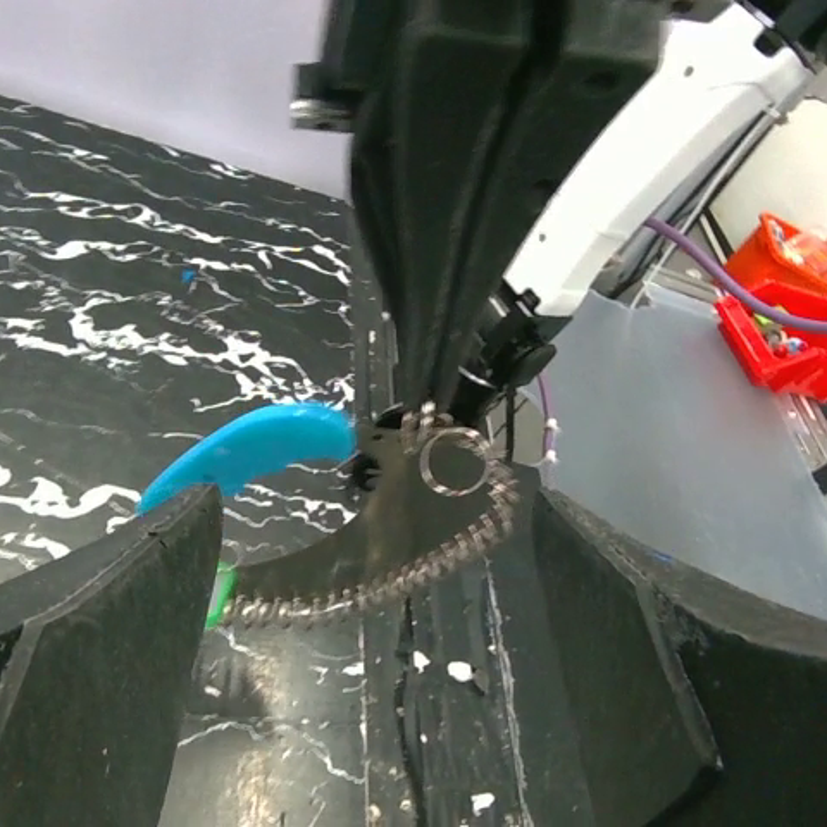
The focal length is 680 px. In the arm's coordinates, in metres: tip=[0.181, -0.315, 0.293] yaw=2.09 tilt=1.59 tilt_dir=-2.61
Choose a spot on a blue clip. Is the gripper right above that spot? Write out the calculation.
Blue clip: at (276, 438)
Where the gripper would land: (189, 784)
Error right in the image ≈ -0.015 m (measured parallel to the ground, though from here the point appears right of the landing spot)
Error up in the image ≈ 0.056 m
Image right, in the arm's axes = (cos(yaw), sin(yaw)) = (cos(2.09), sin(2.09)) = (-0.496, 0.868)
Image up, in the arm's axes = (-sin(yaw), cos(yaw)) = (-0.868, -0.496)
Move = error right × image right + error up × image up = -0.015 × (-0.496, 0.868) + 0.056 × (-0.868, -0.496) = (-0.041, -0.041) m
Target = tip + move = (0.181, -0.315) + (-0.041, -0.041) = (0.140, -0.356) m
Length of the move = √((-0.041)² + (-0.041)²) = 0.058 m
Lined up (within 0.02 m)? 0.058 ≥ 0.02, so no
